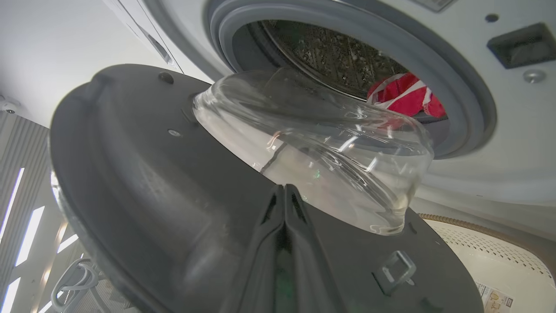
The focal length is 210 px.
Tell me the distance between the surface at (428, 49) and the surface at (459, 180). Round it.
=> Roughly 27 cm.
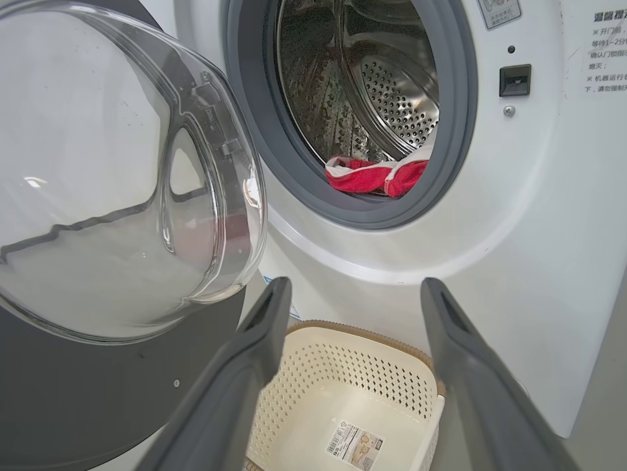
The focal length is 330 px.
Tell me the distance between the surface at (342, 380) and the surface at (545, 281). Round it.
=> Roughly 41 cm.
